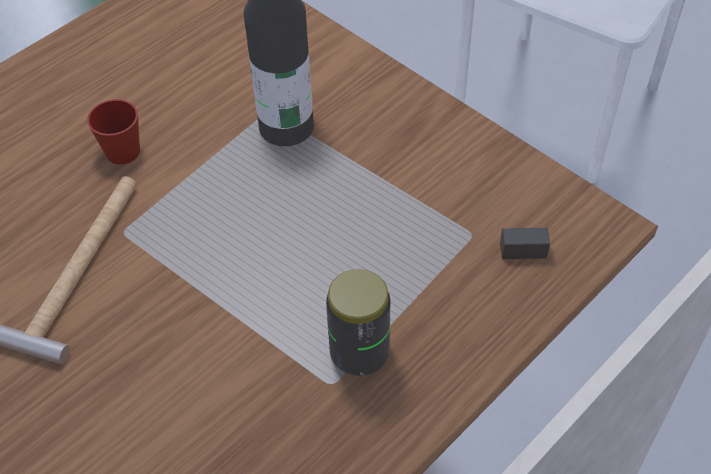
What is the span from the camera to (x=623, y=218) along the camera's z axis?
57.27 inches

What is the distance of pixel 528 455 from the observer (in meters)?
1.078

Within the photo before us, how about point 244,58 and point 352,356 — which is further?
point 244,58

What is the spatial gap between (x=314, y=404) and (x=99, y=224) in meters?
0.424

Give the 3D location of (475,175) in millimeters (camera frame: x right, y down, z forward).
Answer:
(183, -93, 1510)

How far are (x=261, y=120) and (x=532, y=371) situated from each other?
913 mm

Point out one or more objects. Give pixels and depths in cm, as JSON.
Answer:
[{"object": "jar", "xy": [358, 321], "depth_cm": 119.7}, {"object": "block", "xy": [524, 243], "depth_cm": 138.4}]

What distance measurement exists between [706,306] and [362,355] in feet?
1.593

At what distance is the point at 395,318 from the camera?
1.355m

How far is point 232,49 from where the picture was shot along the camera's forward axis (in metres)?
1.692

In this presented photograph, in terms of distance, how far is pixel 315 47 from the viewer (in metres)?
1.692

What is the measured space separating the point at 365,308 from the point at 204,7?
2.635 ft

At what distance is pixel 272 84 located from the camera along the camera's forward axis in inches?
57.06

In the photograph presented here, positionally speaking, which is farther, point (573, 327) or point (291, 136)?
point (573, 327)

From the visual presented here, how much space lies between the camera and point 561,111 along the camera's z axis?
2584 mm

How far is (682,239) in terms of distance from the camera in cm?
232.2

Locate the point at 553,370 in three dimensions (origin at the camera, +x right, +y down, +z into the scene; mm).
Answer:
(424, 286, 2115)

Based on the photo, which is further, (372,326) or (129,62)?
(129,62)
